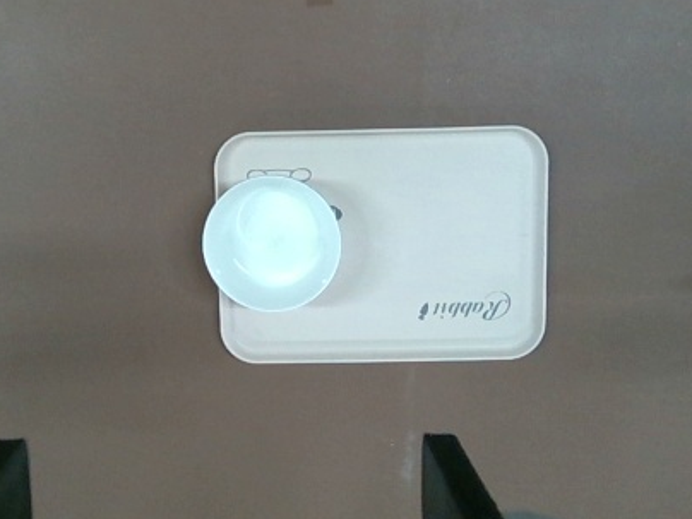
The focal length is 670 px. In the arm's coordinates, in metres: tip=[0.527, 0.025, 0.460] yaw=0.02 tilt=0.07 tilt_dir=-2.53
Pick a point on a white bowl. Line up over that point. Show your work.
White bowl: pixel (271, 242)
Spot straight below the gripper: (286, 205)
Gap right in the image ≈ -0.015 m
Gap up in the image ≈ -0.035 m
Image right, in the arm's axes = (cos(yaw), sin(yaw)) = (cos(0.02), sin(0.02)) = (1.000, 0.020)
Image up, in the arm's axes = (-sin(yaw), cos(yaw)) = (-0.020, 1.000)
Move = gap right × image right + gap up × image up = -0.015 × (1.000, 0.020) + (-0.035) × (-0.020, 1.000) = (-0.014, -0.035) m
New position = tip + move = (0.527, 0.025) + (-0.014, -0.035) = (0.513, -0.010) m
Length of the move = √((-0.014)² + (-0.035)²) = 0.038 m
Lined up already (within 0.02 m)? 0.038 ≥ 0.02, so no
